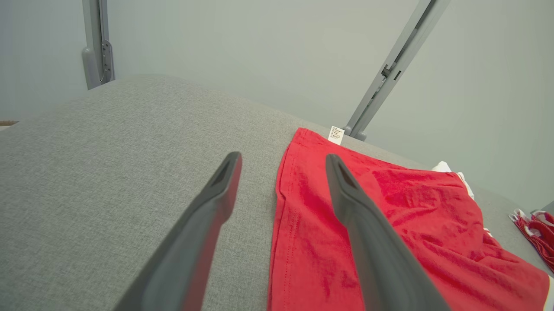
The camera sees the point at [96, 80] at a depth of 69.2 centimeters.
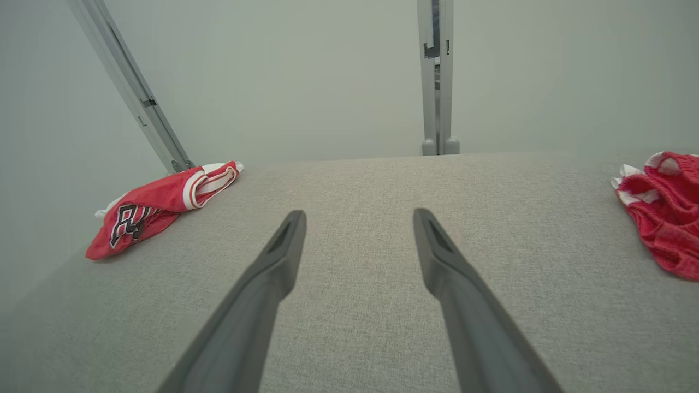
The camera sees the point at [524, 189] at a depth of 33.7 centimeters.
